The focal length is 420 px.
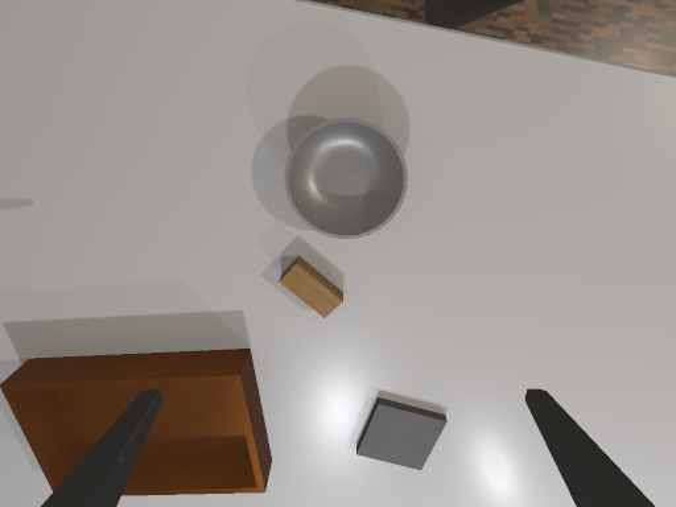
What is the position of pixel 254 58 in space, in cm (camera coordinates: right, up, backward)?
(-6.2, 14.5, -31.3)

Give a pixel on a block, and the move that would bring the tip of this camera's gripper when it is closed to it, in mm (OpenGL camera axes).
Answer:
[312, 287], offset (-25, 11, -248)

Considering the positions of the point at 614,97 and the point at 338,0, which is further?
the point at 338,0

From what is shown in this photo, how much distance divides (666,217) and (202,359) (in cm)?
42.9

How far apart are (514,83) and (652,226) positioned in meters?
0.173

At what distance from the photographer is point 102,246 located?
0.379 m

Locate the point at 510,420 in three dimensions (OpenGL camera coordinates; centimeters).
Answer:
(18.1, -17.6, -44.4)

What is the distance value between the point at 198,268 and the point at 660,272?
1.350 ft

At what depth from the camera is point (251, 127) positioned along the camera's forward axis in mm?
333

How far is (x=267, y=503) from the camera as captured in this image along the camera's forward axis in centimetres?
50.9

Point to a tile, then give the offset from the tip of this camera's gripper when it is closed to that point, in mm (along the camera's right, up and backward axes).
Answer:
[400, 433], offset (64, -149, -322)

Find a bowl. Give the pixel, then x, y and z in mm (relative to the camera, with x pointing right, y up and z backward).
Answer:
(346, 178), at (7, 61, -343)

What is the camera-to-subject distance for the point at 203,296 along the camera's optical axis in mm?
397

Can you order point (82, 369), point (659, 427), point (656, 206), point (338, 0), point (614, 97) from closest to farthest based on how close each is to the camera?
point (614, 97) → point (656, 206) → point (82, 369) → point (659, 427) → point (338, 0)

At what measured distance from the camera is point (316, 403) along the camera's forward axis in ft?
1.456

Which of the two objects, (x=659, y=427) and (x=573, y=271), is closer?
(x=573, y=271)

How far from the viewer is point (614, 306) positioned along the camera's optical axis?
386mm

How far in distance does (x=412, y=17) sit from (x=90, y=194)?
75.7cm

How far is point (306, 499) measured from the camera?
1.653 ft

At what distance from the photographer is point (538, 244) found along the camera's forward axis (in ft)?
1.195

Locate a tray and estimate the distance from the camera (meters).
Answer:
(180, 433), 0.464 meters
